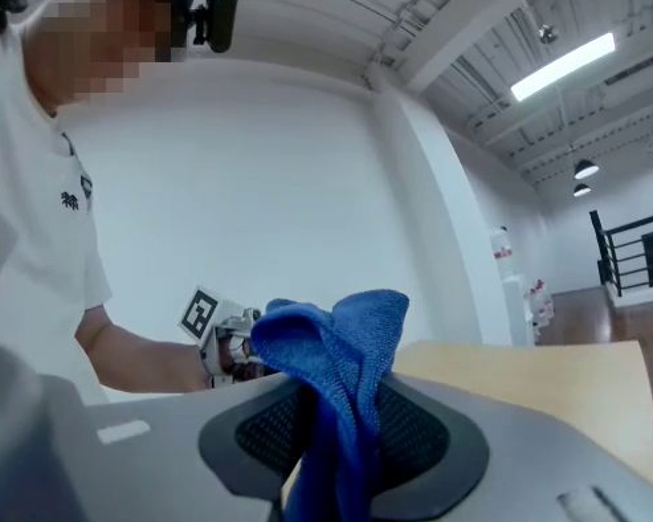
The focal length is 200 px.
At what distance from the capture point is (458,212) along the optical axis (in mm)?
1118

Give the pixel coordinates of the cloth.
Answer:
[337, 387]

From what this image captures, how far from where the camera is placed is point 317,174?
1075mm

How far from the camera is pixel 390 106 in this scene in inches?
51.12

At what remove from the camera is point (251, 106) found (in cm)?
104.0

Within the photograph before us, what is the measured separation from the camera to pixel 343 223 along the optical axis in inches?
41.61

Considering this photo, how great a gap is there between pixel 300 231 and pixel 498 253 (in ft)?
5.55

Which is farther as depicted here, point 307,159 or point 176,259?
point 307,159

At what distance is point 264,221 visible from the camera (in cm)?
90.6

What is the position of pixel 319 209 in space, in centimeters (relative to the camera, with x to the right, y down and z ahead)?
(-3.6, -26.5, 102.5)

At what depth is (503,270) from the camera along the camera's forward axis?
1371 millimetres

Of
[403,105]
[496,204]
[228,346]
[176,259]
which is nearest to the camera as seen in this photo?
[228,346]

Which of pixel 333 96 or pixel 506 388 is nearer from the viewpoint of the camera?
pixel 506 388

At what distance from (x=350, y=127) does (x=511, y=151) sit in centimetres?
426.1

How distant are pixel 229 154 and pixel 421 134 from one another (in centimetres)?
124.2

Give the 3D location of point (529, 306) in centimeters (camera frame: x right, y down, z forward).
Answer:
(186.8, 40.4, 128.9)

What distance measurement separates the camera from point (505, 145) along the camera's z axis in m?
2.71

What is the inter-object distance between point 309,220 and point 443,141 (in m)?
1.33
